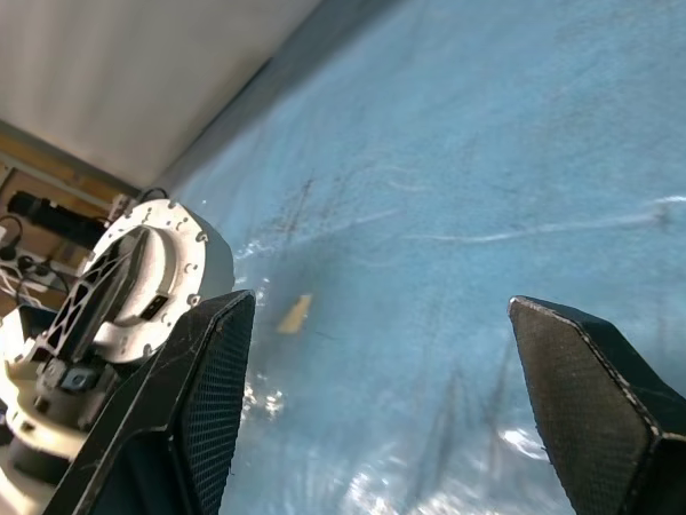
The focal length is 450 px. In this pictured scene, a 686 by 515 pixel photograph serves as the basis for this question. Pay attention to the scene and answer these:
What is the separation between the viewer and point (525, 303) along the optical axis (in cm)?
9.9

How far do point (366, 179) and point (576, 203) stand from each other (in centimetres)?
15.2

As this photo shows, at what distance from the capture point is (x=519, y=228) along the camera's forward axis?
0.180 meters

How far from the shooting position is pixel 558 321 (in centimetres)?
8.5

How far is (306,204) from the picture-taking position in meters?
0.354

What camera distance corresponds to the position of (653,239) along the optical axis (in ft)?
0.452

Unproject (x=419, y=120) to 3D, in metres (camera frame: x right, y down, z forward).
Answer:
(0.046, -0.084, 0.277)

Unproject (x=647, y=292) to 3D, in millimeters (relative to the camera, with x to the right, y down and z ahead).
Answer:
(88, 10, 132)

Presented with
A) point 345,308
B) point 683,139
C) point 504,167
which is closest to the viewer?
point 683,139

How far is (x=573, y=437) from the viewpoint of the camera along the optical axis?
3.12 inches

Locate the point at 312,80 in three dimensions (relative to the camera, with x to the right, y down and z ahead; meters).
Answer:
(-0.033, -0.193, 0.490)

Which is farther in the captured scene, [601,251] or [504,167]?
[504,167]

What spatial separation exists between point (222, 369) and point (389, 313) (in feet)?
0.476

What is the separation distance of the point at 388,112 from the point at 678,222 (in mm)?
212

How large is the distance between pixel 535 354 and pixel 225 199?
494 millimetres

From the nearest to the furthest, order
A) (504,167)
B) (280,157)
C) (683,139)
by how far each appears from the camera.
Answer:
(683,139), (504,167), (280,157)

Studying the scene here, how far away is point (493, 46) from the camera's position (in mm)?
251

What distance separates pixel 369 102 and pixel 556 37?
0.513 feet

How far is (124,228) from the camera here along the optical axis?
0.789 ft

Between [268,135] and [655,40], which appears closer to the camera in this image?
[655,40]

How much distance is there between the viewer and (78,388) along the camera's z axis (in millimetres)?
206

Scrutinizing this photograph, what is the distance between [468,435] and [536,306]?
0.080 meters

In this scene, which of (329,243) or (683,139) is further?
(329,243)
